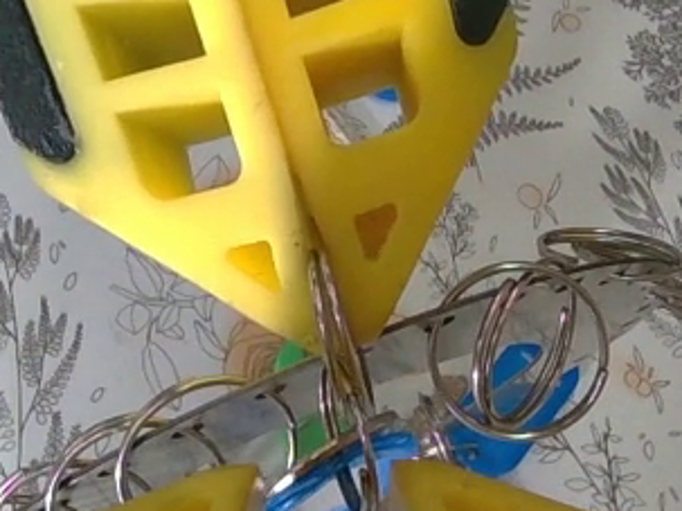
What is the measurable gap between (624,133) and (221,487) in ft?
0.80

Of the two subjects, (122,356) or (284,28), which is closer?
(284,28)

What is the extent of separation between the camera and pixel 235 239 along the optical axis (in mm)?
91

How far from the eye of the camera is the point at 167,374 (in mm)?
249

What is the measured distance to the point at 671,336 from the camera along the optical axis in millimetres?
271

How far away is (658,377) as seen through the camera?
265 mm

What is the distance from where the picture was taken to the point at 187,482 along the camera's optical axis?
0.282ft

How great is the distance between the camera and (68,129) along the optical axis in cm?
8.6

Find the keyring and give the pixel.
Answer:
[122, 460]

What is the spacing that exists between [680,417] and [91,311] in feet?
0.57

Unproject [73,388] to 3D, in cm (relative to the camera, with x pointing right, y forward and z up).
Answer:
(-7.4, 24.5, -3.6)

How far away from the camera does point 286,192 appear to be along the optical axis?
0.09m

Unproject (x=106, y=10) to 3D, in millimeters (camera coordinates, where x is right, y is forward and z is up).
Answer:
(-23, 84, 24)

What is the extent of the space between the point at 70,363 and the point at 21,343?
0.050 ft

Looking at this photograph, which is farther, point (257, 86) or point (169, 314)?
point (169, 314)

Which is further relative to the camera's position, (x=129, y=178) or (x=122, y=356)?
(x=122, y=356)

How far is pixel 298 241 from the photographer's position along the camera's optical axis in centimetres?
9.2

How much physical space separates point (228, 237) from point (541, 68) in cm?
23.5
